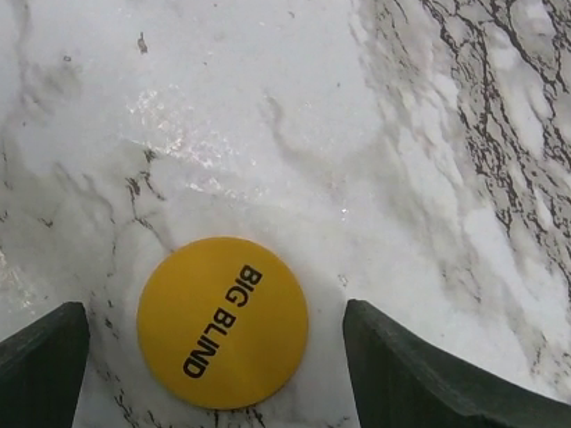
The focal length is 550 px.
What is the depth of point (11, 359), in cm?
10.2
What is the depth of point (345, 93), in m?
0.160
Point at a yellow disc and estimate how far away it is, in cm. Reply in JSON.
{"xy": [222, 310], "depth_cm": 15.3}
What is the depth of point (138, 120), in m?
0.158
